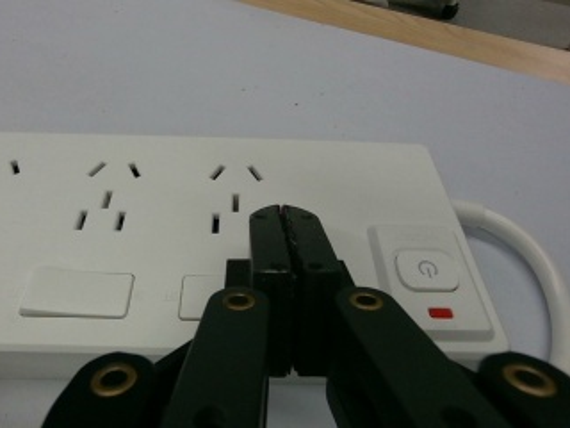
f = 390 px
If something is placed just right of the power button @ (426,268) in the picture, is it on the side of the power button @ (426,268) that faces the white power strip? No
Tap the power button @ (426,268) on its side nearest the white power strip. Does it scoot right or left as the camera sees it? Right
